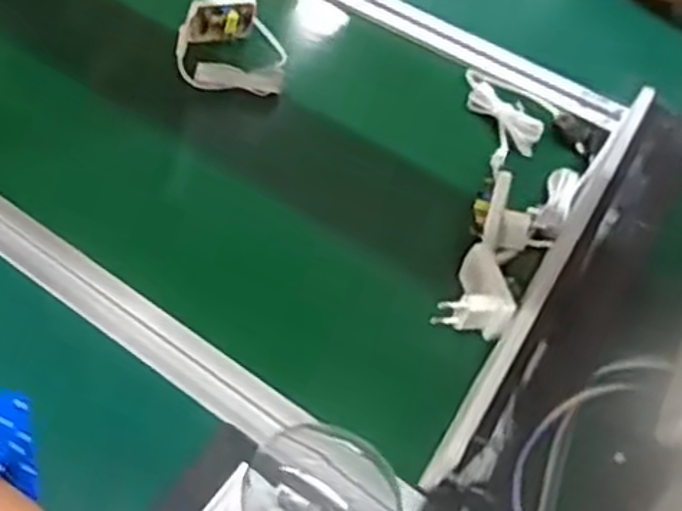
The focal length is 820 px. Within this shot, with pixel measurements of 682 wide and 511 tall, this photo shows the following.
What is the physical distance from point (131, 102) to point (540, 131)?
1.529 feet

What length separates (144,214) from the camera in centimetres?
100.8

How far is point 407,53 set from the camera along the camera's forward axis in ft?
2.638

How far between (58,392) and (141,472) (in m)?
0.073

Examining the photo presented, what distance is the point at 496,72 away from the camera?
799 millimetres

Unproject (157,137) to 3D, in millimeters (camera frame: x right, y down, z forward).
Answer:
(-226, -145, 988)

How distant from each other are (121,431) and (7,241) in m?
0.165

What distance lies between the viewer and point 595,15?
0.935 m

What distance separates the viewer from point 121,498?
48.9 cm

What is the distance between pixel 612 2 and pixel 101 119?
0.552 meters

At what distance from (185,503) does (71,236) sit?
1.957 feet

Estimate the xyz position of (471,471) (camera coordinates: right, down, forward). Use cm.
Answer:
(6.9, 12.8, 52.7)

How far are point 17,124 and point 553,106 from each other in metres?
0.567

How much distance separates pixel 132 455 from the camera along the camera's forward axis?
496 millimetres

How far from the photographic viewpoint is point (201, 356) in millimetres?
567

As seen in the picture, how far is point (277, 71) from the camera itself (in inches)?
28.80

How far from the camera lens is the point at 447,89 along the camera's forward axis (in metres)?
0.795

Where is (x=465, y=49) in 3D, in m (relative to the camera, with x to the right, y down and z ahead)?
(0.100, -0.186, 0.814)
